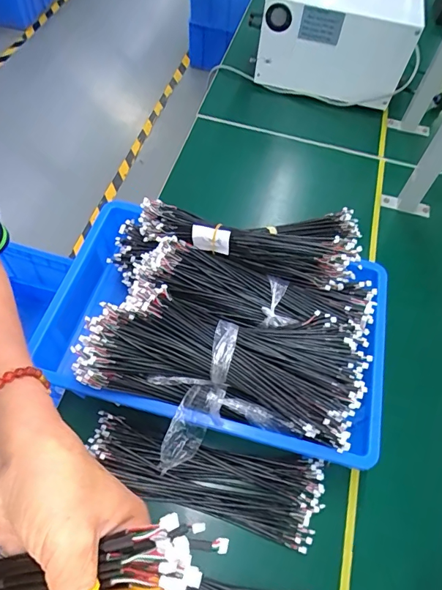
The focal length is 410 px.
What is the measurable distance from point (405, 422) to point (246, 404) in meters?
0.26

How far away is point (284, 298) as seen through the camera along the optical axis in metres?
0.54

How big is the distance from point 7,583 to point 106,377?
10.80 inches

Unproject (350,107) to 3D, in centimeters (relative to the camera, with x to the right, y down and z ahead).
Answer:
(28.4, -40.8, 89.4)

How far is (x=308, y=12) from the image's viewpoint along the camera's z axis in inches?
29.16

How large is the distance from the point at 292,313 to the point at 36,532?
396 millimetres

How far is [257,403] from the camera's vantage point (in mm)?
482

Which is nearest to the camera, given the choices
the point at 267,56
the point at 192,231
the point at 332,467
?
the point at 332,467

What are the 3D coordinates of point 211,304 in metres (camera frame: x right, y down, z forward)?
(-0.012, 0.012, 0.543)

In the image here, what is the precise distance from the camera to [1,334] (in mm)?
268

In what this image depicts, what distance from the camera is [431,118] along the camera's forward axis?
3.277 feet

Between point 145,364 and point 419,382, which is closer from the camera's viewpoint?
point 145,364

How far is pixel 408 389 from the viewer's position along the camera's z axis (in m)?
0.59

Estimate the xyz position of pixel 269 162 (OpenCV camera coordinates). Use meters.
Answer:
(0.102, -0.277, 0.854)

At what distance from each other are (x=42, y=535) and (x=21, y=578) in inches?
1.77

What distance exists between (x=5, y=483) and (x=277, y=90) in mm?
900

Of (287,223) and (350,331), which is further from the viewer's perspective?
(287,223)

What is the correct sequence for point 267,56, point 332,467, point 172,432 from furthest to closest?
point 267,56, point 332,467, point 172,432

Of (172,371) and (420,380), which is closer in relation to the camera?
(172,371)

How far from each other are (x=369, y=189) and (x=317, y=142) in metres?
0.15

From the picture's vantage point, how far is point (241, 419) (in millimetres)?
482

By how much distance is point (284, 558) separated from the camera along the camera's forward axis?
47.0 cm

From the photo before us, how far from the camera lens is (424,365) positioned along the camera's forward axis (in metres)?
0.61
